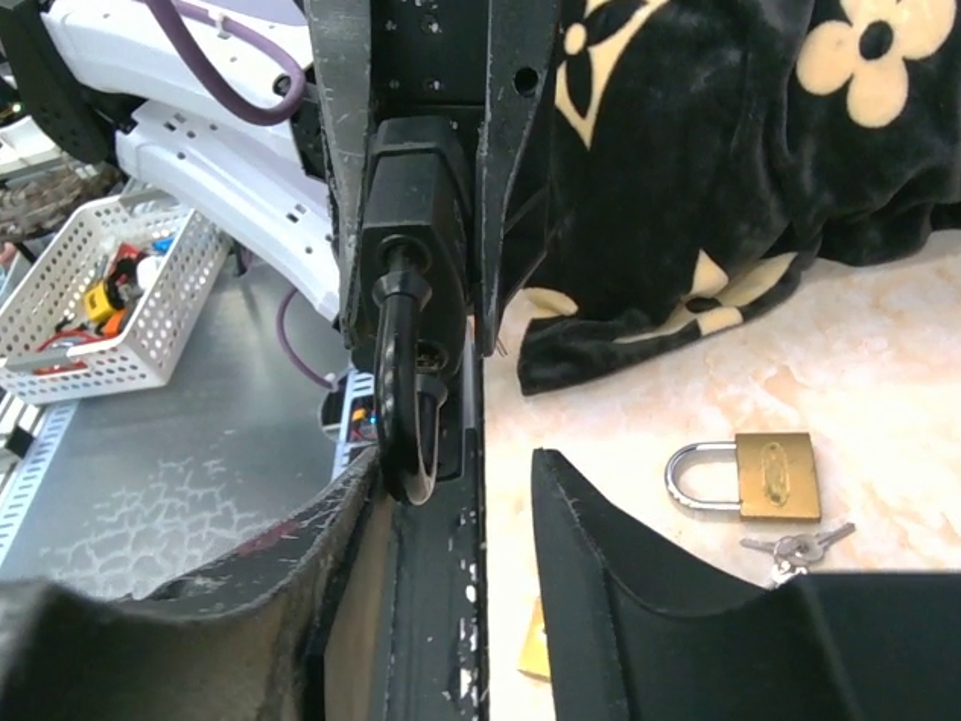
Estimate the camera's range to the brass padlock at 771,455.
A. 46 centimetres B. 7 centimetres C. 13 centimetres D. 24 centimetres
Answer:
A. 46 centimetres
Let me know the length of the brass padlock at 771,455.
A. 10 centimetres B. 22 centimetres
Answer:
A. 10 centimetres
